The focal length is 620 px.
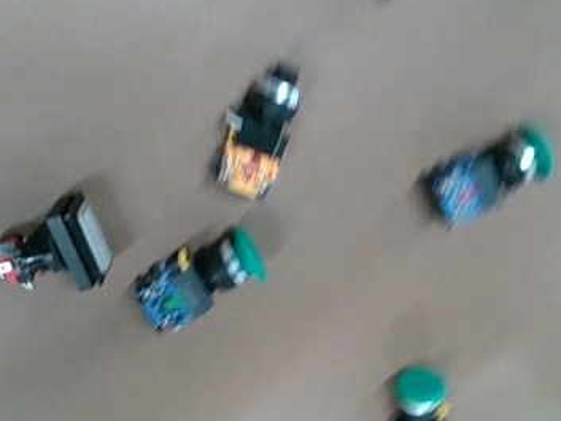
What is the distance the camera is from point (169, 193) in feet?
1.242

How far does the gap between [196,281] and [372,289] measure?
0.136 metres

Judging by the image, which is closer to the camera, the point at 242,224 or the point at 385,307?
the point at 242,224

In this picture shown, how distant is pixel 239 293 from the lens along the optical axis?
1.361 feet

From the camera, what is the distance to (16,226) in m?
0.362

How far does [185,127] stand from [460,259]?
222 millimetres

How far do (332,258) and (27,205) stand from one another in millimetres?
200

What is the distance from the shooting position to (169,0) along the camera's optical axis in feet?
1.118

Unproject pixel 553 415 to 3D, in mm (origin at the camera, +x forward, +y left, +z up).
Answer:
(534, -237, -179)

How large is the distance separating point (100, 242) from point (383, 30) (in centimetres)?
21.2

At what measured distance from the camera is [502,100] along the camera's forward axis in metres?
0.415

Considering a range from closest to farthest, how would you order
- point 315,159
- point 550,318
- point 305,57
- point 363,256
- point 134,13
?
point 134,13 → point 305,57 → point 315,159 → point 363,256 → point 550,318

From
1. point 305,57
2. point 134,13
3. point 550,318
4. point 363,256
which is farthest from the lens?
point 550,318

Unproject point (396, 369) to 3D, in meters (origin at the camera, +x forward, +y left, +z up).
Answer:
(0.473, -0.089, -0.123)

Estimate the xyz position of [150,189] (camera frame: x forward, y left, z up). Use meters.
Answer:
(0.375, 0.080, 0.012)

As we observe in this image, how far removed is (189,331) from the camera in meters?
0.416

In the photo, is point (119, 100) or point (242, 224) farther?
point (242, 224)

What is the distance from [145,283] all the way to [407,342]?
8.19 inches

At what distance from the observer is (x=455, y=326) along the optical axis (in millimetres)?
471

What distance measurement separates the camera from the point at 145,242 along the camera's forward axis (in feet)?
1.266

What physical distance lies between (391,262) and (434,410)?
0.123 meters

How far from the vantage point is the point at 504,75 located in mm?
408
